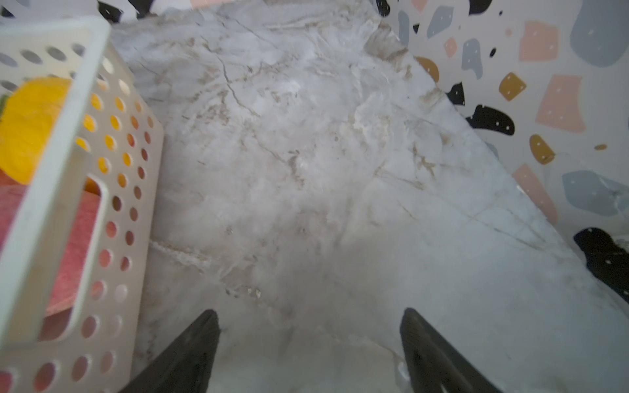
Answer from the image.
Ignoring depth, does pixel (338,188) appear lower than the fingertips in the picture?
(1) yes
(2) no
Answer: 2
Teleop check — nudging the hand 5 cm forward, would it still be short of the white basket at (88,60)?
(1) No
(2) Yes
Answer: 2
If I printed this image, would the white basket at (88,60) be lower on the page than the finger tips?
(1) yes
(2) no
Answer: 2
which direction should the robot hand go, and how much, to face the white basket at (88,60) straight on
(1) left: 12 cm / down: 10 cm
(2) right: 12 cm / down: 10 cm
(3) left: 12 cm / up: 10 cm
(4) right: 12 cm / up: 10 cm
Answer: 3
